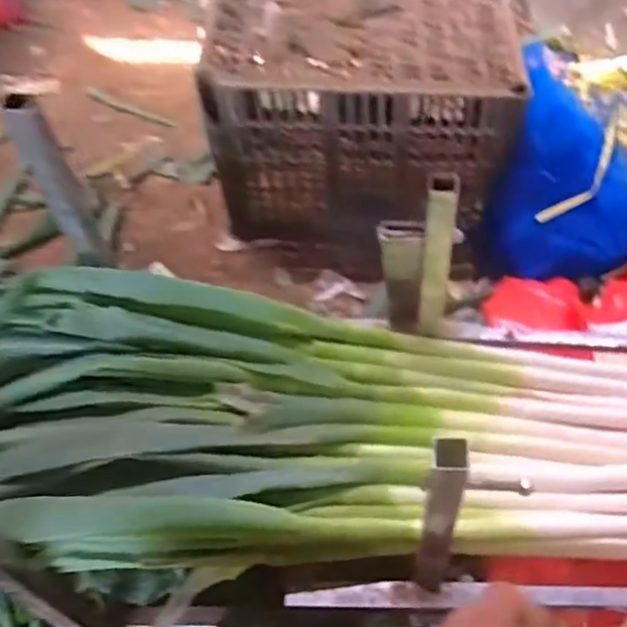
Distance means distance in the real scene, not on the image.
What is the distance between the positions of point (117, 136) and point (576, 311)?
0.982m

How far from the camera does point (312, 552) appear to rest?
0.585 metres

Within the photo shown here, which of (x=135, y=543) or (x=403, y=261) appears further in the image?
(x=403, y=261)

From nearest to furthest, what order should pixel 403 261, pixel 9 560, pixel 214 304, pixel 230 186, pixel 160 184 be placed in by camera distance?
pixel 9 560 → pixel 403 261 → pixel 214 304 → pixel 230 186 → pixel 160 184

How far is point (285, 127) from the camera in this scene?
3.486 ft

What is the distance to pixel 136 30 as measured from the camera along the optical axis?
5.547ft

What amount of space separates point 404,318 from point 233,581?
0.377 m

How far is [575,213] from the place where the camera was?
999mm

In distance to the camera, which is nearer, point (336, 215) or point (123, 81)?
point (336, 215)

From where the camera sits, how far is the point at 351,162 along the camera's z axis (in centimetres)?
108.8

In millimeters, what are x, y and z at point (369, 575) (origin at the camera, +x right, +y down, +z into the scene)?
(62, 293, 709)

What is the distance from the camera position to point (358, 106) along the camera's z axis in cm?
102.5

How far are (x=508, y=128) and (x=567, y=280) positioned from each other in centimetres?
24.4

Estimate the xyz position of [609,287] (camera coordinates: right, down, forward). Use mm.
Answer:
(457, -43, 972)

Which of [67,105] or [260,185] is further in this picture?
[67,105]

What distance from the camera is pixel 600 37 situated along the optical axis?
1545 mm

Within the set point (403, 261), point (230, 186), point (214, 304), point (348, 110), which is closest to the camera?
point (403, 261)

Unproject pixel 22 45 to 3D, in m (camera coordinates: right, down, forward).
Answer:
(-0.609, -0.568, 1.685)

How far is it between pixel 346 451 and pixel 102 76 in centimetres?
119.1

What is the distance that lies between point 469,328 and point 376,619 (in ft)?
1.168

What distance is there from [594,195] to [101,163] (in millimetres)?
882

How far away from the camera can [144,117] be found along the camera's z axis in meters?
1.493

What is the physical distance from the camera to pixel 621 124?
3.451ft
